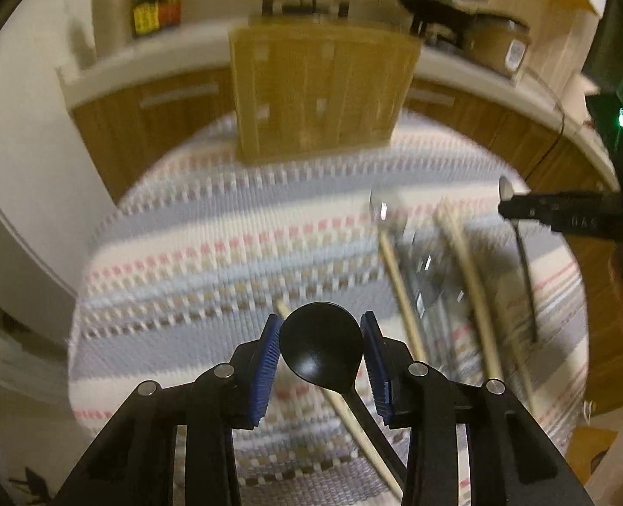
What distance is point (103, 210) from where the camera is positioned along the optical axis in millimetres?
435

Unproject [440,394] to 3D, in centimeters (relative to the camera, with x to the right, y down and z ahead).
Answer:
(3.8, 4.2, 6.3)

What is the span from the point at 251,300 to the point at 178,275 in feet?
0.21

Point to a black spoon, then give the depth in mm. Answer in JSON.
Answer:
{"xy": [321, 352], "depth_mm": 108}

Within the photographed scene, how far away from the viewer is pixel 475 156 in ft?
1.07

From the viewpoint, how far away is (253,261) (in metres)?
0.20

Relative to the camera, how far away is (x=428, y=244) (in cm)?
22.6

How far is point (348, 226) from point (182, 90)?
1.184 feet

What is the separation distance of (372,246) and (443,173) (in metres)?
0.16

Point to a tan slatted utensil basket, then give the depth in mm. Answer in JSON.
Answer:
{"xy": [323, 97], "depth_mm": 216}

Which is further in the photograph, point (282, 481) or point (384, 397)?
point (282, 481)

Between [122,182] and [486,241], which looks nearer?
[486,241]

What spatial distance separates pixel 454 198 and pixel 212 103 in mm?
400

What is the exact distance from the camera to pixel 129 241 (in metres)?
0.20

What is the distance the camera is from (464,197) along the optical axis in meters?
0.27

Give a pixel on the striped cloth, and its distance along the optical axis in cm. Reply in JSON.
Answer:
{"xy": [195, 251], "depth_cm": 20.4}

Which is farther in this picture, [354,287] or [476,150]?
[476,150]

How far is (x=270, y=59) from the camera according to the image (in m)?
0.17

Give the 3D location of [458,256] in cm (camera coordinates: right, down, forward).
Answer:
(13.9, 0.3, 22.1)

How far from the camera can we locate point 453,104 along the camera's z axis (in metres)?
0.46
